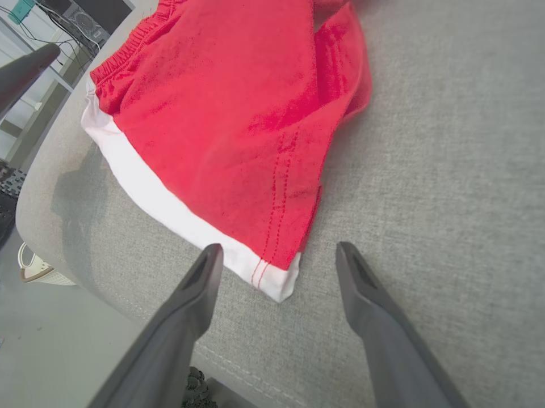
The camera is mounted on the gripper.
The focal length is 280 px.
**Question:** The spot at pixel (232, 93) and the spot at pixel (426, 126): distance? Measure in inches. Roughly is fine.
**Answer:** 4

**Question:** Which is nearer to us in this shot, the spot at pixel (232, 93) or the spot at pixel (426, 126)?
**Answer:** spot at pixel (426, 126)

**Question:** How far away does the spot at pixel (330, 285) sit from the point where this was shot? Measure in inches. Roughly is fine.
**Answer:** 4

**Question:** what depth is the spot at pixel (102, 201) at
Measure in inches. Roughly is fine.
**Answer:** 9

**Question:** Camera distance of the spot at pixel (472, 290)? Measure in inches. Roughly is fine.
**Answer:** 3

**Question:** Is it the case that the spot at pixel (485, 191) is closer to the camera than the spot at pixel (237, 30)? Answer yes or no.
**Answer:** yes

